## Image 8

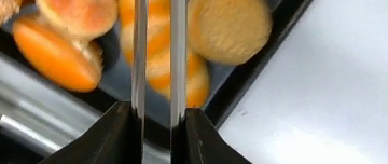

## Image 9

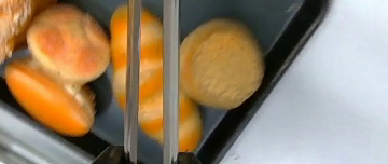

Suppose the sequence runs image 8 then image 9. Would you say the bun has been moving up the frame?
no

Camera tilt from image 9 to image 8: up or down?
down

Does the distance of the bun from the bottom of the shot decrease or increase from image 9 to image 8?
increase

